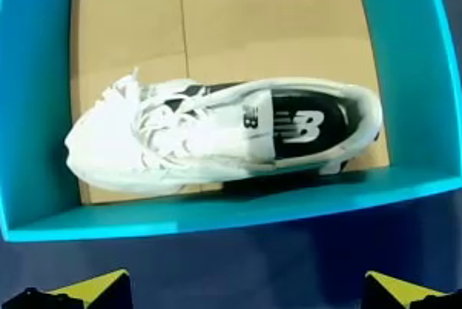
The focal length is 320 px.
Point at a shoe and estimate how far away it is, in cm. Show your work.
Location: (151, 139)
Edge pixels: (222, 181), (225, 85)
Size in pixels = sqrt((225 - 222)**2 + (181 - 85)**2) = 96 px
Physical size ~ 7.2 cm
Distance from the camera = focal length * physical size / size in pixels = 320 * 7.2 / 96 = 24.0 cm
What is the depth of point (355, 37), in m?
0.336
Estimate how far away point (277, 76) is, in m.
0.338
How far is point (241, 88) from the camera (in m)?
0.238
